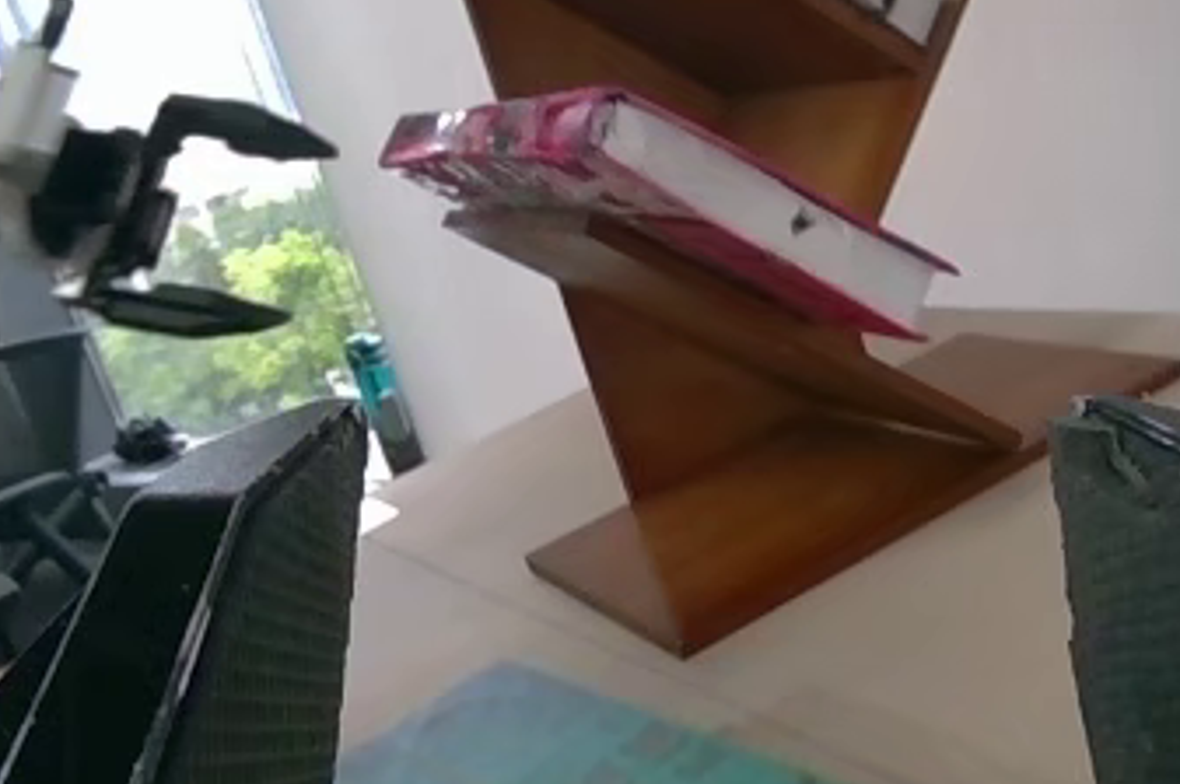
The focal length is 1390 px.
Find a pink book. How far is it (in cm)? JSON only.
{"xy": [579, 148], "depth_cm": 43.2}
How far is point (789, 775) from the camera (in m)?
0.39
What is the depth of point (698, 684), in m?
0.51
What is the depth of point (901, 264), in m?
0.48
